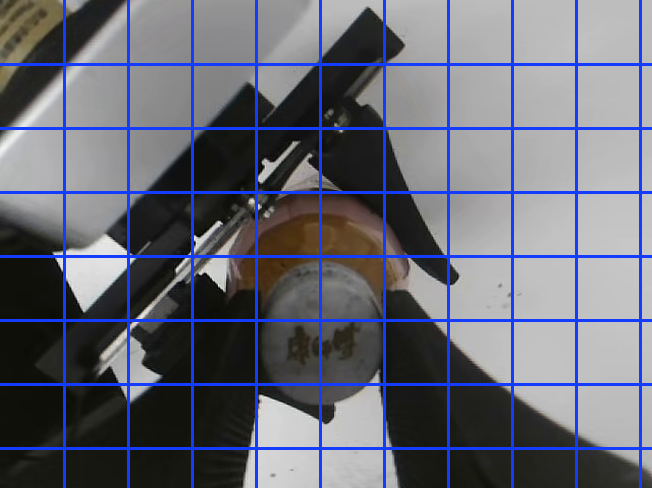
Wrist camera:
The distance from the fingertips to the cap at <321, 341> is 1.1cm.
